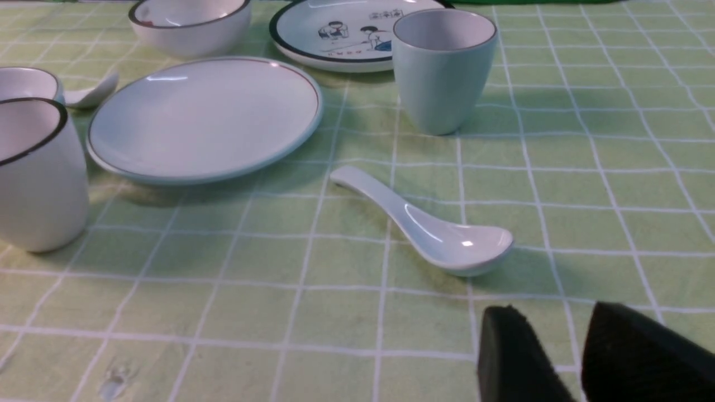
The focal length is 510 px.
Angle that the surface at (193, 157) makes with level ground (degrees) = 2°
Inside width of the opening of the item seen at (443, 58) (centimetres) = 6.7 centimeters
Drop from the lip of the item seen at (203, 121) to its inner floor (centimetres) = 1.3 centimeters
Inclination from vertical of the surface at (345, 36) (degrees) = 89°
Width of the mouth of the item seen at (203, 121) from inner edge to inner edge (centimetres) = 16.6 centimeters
